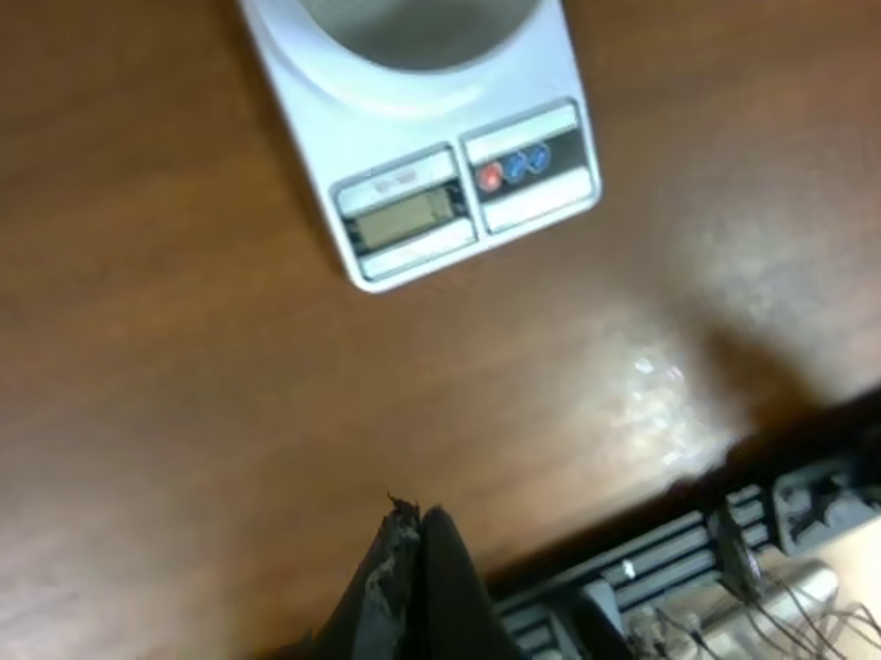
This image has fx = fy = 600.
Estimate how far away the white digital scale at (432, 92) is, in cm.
31.5
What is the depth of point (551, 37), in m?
0.312
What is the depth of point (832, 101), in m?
0.381
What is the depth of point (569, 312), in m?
0.376
